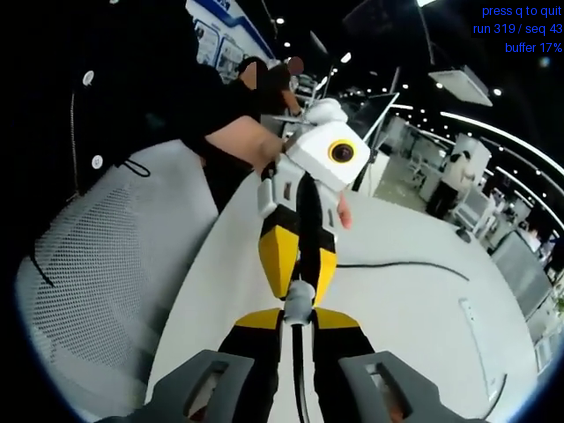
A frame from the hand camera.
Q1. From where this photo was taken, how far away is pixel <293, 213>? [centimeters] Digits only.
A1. 14.8

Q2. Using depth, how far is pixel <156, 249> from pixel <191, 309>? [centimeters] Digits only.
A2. 10.2

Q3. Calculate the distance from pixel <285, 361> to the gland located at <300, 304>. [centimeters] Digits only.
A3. 13.1

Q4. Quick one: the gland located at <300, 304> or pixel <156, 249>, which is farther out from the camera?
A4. pixel <156, 249>

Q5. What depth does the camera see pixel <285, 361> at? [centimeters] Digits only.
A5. 17.2

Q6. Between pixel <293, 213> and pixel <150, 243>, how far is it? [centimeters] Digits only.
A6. 21.6

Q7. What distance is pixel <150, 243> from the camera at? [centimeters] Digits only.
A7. 21.3

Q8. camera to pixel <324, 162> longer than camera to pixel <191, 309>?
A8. No

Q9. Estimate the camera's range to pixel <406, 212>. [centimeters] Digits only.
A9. 60.6

